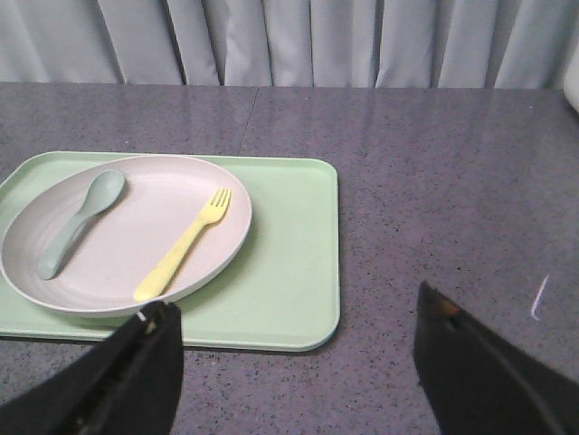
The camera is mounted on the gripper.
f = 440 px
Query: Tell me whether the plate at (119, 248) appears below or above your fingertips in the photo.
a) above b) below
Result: a)
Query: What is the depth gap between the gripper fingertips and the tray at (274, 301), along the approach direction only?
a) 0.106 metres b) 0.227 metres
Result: b)
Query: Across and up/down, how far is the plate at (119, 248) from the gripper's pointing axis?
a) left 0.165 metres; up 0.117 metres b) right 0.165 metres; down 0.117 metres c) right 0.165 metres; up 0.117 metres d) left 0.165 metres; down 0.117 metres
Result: d)
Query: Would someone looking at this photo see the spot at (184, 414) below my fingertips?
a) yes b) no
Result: a)
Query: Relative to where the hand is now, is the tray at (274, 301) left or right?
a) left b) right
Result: a)
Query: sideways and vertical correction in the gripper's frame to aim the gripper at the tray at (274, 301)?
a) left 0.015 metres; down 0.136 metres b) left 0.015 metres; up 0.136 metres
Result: a)
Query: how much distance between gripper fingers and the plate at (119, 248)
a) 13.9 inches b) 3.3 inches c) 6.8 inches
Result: a)
